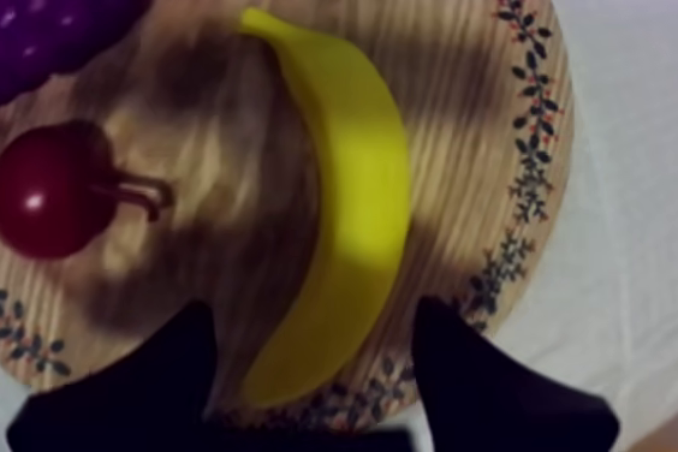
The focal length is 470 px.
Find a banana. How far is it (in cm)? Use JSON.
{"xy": [338, 87], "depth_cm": 15.2}
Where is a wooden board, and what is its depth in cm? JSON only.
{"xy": [183, 94], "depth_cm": 17.1}
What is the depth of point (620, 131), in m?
0.211
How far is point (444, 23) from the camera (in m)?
0.182
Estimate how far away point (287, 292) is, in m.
0.183
